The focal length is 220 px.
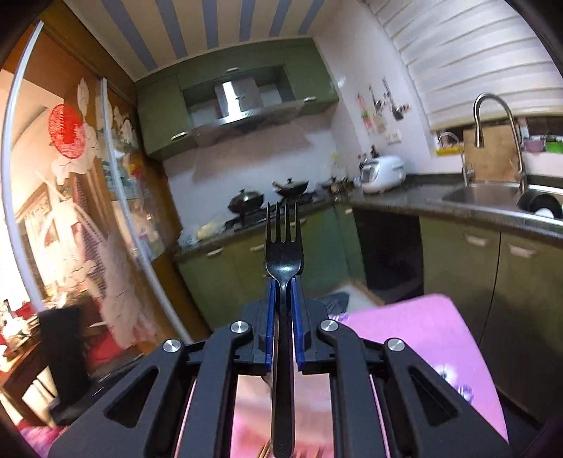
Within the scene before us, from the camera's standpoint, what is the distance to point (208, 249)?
1529 millimetres

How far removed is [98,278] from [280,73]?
210.3 centimetres

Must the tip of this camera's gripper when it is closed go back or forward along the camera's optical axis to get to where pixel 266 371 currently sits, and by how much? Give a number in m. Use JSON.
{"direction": "back", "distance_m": 0.062}

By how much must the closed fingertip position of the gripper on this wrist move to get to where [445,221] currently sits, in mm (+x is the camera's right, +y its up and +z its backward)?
(624, 79, -516)

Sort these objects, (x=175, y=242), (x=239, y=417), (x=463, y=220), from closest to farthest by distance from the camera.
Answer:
(x=239, y=417) < (x=463, y=220) < (x=175, y=242)

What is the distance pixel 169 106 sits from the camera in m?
1.413

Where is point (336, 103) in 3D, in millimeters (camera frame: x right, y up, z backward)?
(549, 1235, -1768)

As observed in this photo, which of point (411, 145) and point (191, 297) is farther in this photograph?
point (191, 297)

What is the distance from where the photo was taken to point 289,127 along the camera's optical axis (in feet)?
6.661

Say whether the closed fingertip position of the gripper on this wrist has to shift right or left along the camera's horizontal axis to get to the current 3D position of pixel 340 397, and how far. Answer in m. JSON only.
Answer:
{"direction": "right", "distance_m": 0.017}

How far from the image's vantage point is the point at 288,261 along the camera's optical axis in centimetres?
13.7

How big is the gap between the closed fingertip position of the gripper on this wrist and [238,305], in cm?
165.2

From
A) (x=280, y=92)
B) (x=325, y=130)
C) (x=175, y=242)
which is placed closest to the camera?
(x=175, y=242)

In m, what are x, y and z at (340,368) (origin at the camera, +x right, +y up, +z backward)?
(0.020, -0.045, -0.061)

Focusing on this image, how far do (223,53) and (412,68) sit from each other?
5.082ft

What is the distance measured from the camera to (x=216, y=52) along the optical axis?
1379mm

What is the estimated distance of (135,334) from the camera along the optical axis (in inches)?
28.25

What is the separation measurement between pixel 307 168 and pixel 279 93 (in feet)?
2.858

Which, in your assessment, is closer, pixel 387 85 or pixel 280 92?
pixel 387 85

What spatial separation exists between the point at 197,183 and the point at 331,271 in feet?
4.809

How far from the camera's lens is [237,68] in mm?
1457

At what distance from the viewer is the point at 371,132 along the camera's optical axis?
161.6cm

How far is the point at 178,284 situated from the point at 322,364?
1.617 meters

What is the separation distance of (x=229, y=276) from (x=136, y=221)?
0.791m

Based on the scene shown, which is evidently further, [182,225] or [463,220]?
[182,225]

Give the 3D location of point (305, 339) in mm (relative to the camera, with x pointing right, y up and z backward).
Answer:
(10, -42, -78)

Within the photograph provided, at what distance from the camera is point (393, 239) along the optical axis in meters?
1.042
